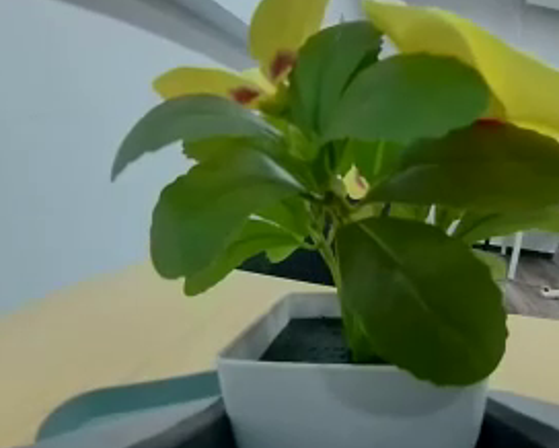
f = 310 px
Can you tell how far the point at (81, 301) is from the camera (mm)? Close to 354 mm.
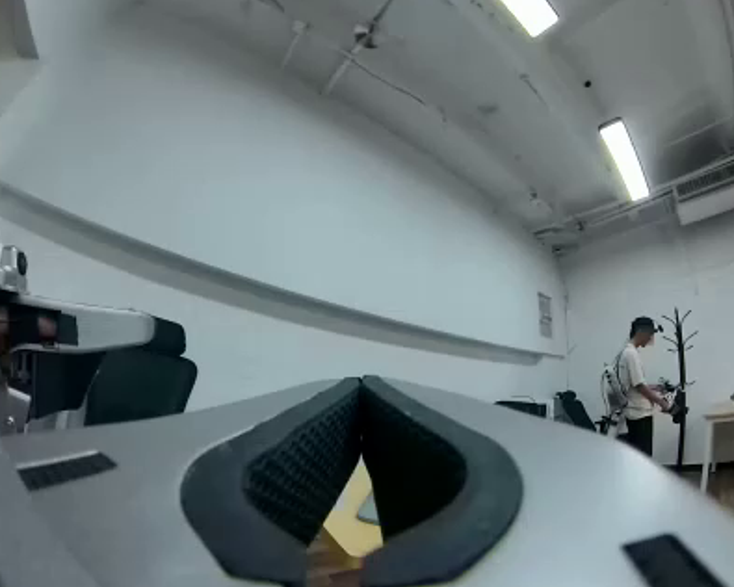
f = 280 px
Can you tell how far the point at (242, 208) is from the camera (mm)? Close to 1467 mm.
